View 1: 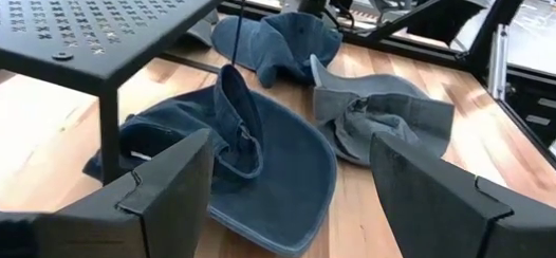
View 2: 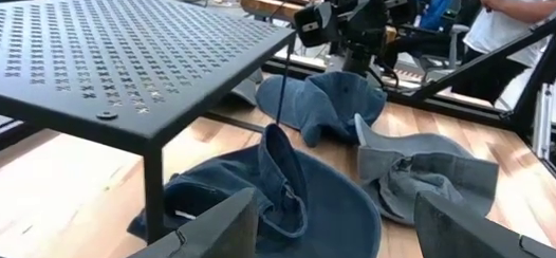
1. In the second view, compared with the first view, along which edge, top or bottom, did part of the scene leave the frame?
bottom
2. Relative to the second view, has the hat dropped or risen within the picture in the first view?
risen
